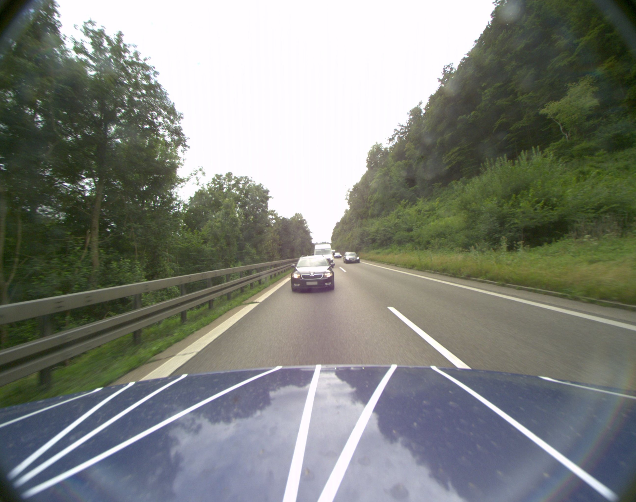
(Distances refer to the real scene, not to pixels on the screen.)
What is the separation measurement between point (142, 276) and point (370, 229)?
40.2m

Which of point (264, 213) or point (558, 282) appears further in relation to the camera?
point (264, 213)

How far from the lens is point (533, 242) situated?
14.6 metres

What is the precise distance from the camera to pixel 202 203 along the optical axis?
2958cm

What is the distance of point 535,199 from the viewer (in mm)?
15262

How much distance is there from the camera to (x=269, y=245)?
4017 cm

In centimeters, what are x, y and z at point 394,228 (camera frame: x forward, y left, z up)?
(3363, -1140, 372)

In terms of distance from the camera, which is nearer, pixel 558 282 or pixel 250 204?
pixel 558 282

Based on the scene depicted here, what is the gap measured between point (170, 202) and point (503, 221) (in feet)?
69.9

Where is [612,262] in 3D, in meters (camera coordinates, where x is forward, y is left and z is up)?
(8.39, -11.03, -0.33)

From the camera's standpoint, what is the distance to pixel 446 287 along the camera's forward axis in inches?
385

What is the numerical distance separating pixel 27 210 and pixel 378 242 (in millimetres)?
36095

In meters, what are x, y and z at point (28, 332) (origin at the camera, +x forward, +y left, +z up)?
(2.47, 3.22, -0.87)

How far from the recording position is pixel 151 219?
12.2 m

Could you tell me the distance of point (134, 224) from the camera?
32.8 ft

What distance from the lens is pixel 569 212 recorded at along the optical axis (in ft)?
42.8

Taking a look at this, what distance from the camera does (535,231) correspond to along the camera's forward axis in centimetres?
1489

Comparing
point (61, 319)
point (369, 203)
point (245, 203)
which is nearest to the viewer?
point (61, 319)

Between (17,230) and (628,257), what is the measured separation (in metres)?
21.0

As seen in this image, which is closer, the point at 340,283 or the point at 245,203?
the point at 340,283

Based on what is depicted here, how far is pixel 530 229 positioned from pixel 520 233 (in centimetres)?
80

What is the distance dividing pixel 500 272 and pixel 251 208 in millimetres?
25682

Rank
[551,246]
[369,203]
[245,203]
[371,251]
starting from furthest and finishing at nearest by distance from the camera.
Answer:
[369,203] > [371,251] > [245,203] > [551,246]
